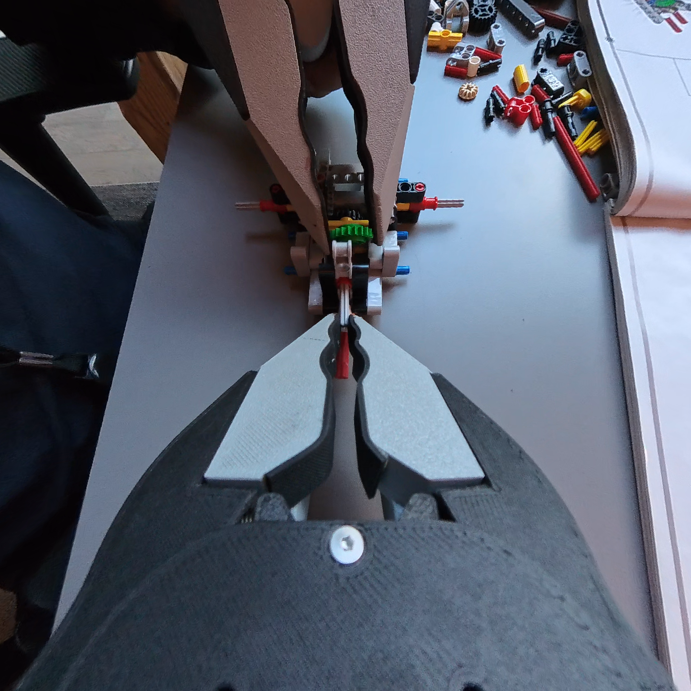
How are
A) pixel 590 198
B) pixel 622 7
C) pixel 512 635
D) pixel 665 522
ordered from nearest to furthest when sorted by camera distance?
pixel 512 635, pixel 665 522, pixel 590 198, pixel 622 7

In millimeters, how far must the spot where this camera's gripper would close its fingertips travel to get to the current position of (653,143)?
191

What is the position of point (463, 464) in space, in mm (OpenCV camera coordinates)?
(27, 28, 67)

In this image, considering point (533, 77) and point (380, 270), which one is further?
point (533, 77)

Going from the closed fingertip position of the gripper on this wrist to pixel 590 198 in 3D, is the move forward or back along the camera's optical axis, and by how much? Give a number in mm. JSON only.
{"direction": "forward", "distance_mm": 21}

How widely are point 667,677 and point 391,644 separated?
0.128 feet

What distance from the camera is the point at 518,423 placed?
14.7 centimetres

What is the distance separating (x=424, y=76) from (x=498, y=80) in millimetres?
52

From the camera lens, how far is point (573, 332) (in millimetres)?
156

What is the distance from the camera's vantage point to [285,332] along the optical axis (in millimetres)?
171

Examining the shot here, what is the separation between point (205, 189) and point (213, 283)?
0.246 feet

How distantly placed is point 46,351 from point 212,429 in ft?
0.67

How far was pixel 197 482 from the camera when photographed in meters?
0.06

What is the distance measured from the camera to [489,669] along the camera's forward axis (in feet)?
0.12

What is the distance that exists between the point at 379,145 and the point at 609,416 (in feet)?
0.56

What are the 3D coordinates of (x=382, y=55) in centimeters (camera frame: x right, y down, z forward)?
(1.5, -11.4, 11.4)

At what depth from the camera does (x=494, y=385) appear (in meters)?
0.15

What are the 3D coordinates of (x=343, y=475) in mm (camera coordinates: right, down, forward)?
(-1, 66, 147)

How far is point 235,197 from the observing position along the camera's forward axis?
7.92 inches

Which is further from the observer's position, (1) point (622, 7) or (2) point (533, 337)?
(1) point (622, 7)

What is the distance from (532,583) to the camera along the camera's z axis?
45mm

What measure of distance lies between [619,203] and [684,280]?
5.2 cm

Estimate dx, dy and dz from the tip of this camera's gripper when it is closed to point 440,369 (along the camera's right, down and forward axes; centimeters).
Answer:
(5.2, 2.7, 0.5)

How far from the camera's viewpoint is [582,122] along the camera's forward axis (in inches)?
7.49

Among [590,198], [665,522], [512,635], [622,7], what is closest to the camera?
[512,635]

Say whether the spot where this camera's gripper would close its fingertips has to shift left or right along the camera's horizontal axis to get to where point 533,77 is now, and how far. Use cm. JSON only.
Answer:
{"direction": "right", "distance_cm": 13.3}
